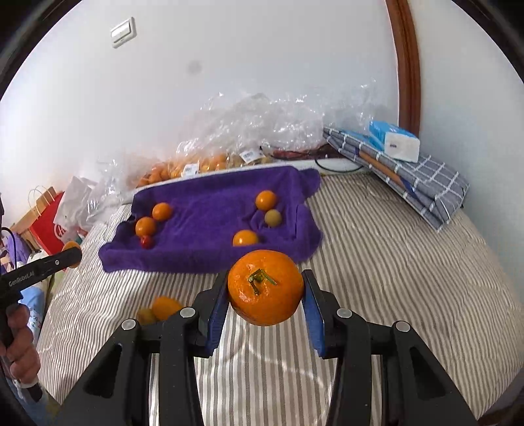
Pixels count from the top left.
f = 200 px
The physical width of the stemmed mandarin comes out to 0.040m.
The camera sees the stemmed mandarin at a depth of 0.095m.
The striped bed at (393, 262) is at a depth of 0.220m.
